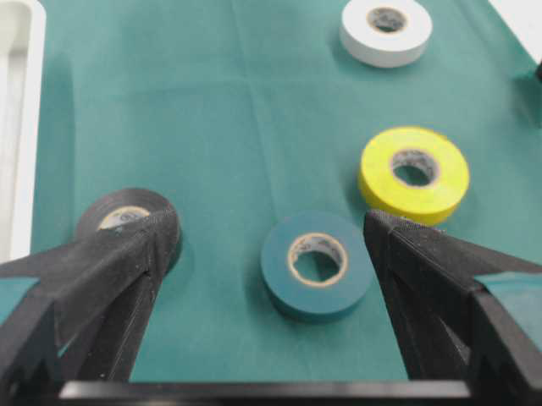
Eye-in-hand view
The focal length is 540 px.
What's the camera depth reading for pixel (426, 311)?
Roughly 13.5 centimeters
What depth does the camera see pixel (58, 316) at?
Roughly 9.1 centimeters
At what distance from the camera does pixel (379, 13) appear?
Roughly 47.6 centimeters
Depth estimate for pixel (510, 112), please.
Roughly 43.5 centimeters
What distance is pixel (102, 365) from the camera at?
Roughly 12.4 centimeters
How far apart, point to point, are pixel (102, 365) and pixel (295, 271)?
Roughly 22.0 centimeters
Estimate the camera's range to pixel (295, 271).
Roughly 33.7 centimeters
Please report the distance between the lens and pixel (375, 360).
Roughly 32.3 centimeters
